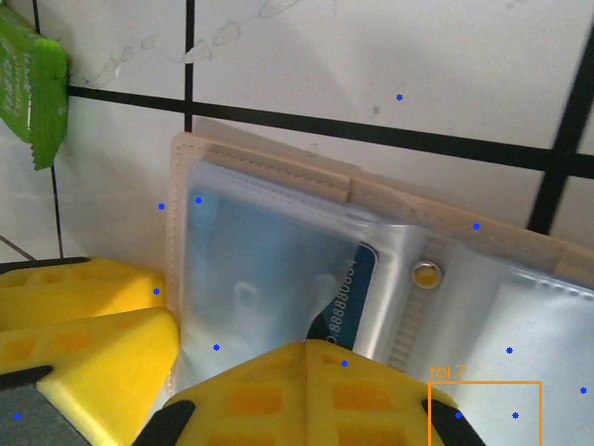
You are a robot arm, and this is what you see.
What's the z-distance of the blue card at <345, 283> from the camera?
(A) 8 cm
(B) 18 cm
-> (A)
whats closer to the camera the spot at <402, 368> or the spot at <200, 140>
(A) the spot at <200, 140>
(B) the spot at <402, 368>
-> (B)
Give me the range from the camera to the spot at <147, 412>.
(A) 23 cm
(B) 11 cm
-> (B)
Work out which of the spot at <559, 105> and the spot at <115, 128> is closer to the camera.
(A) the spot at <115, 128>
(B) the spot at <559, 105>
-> (B)
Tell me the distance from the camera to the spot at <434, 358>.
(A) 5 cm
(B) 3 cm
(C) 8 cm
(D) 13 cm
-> (C)
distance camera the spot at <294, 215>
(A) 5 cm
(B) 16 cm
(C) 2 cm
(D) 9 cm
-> (D)
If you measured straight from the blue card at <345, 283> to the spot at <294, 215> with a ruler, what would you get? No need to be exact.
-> 2 cm
